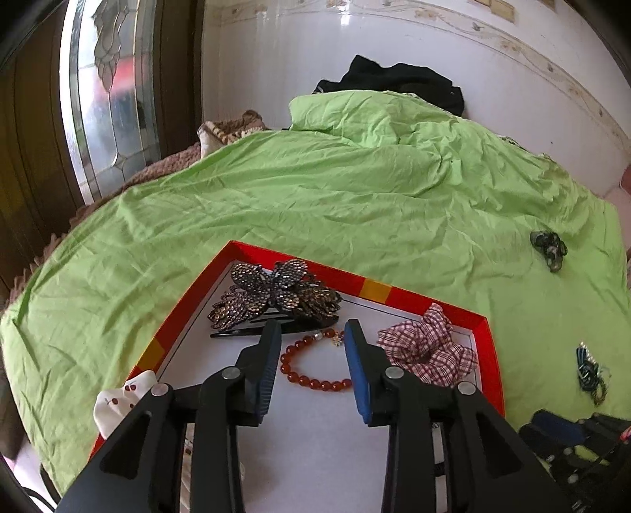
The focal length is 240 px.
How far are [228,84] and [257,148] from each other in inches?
26.81

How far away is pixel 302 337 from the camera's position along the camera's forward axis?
18.2cm

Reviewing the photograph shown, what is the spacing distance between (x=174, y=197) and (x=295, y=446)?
0.339 metres

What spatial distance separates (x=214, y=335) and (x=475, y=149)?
0.574 m

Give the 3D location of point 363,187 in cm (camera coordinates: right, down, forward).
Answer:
(8.3, -12.8, 38.8)

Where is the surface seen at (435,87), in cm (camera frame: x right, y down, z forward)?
(33.6, -48.9, 47.4)

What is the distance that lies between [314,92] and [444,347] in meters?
0.702

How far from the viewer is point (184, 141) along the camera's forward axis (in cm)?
80.7

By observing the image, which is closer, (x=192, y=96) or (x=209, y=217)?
(x=209, y=217)

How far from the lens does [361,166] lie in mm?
396

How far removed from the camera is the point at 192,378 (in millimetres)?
144

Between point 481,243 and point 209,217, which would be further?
point 481,243

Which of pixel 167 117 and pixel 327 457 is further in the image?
pixel 167 117

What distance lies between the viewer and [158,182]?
33.8 centimetres

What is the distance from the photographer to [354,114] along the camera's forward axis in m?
0.471

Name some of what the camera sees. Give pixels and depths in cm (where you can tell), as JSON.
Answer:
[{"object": "cherry-print scrunchie", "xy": [118, 399]}, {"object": "plaid scrunchie", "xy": [428, 349], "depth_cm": 16.3}, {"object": "red bead bracelet", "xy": [314, 365]}, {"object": "rhinestone butterfly clip", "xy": [276, 294], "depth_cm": 15.4}]

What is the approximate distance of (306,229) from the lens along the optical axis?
11.28 inches

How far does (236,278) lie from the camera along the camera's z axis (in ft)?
0.509
